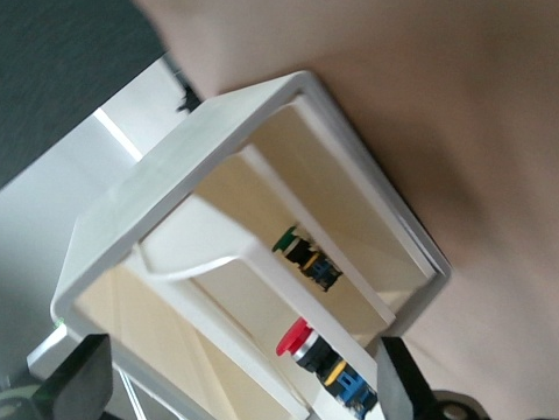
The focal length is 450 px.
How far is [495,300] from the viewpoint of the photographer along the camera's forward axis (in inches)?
18.18

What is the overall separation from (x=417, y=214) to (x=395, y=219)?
22mm

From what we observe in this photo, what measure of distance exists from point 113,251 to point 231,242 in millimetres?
111

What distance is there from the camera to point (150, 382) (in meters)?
0.389

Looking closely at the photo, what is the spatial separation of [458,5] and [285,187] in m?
0.223

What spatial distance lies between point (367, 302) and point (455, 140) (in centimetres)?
23.0

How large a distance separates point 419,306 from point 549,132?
0.284 meters

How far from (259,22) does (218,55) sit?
6.91 inches

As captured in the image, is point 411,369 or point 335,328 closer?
point 411,369

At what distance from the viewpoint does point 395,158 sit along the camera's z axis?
1.314 ft

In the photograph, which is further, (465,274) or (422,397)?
(465,274)

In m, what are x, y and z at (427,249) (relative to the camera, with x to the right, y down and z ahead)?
(0.154, 0.040, 0.471)

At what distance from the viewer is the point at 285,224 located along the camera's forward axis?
0.533 meters

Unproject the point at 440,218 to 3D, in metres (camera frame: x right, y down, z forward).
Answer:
(0.149, 0.008, 0.420)

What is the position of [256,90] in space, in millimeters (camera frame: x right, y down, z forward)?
(-23, -120, 448)

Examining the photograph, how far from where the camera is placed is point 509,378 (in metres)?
0.621

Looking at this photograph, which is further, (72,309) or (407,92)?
(72,309)

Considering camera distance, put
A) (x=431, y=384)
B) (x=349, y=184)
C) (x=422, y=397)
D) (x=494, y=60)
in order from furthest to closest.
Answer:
(x=431, y=384), (x=349, y=184), (x=494, y=60), (x=422, y=397)

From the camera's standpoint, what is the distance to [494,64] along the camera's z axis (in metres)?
0.233

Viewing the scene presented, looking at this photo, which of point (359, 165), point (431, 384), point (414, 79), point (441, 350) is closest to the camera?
point (414, 79)

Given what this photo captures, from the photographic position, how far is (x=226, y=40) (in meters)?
0.508

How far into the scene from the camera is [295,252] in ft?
1.676

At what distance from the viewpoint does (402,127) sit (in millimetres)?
353
